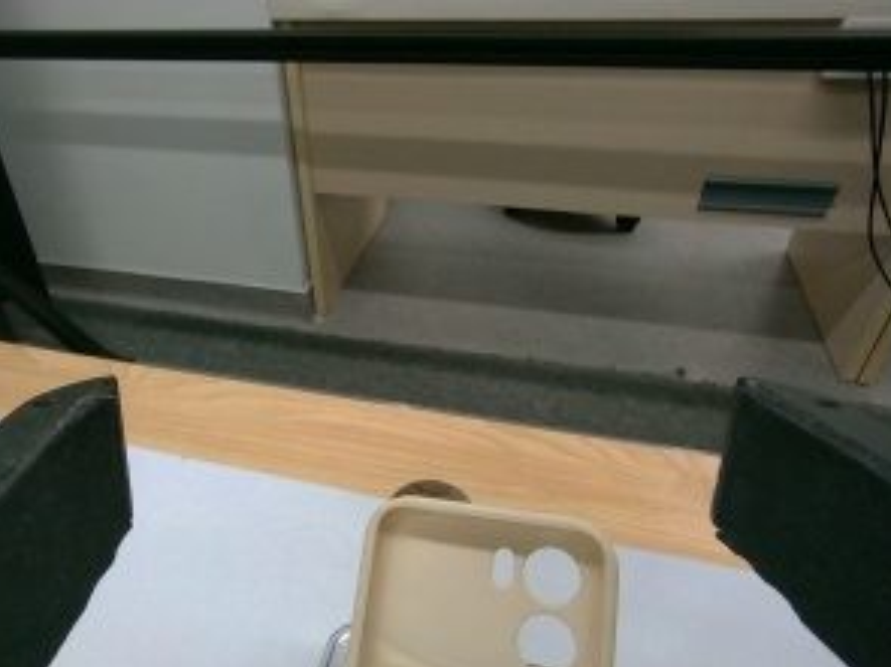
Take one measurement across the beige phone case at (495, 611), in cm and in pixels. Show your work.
Real span ≈ 8.1 cm
Edges: (357, 611), (614, 611)
Span in pixels = 614 - 357 = 257 px
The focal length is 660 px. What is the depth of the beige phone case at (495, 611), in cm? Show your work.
Distance from the camera = focal length × real span / span in pixels = 660 × 8.1 / 257 = 20.8 cm
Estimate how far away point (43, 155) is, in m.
1.59
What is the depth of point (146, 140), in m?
1.48
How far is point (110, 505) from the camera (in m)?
0.09
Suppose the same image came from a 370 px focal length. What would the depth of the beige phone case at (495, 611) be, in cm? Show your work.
Distance from the camera = focal length × real span / span in pixels = 370 × 8.1 / 257 = 11.7 cm
